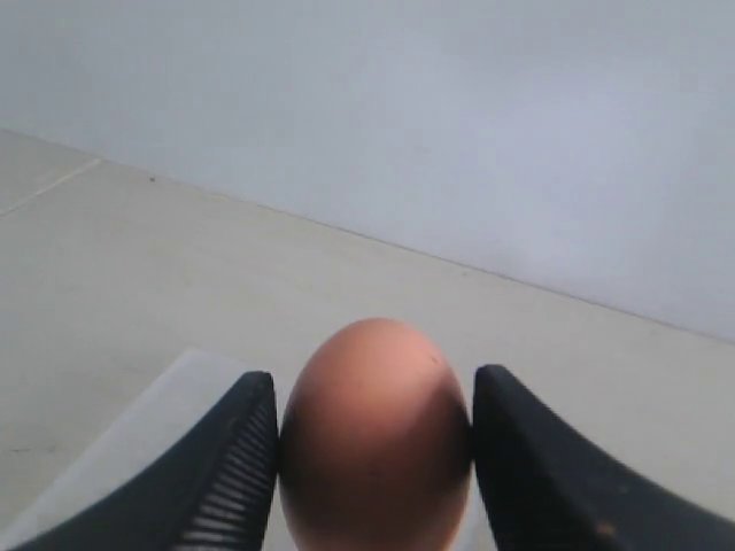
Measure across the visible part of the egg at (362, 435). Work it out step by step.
Physical size ≈ 3.7 cm
Edges: (281, 435), (469, 435)
Apparent size = 469 - 281 = 188 px
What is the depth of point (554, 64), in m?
0.400
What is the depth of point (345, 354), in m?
0.113
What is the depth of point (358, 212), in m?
0.608
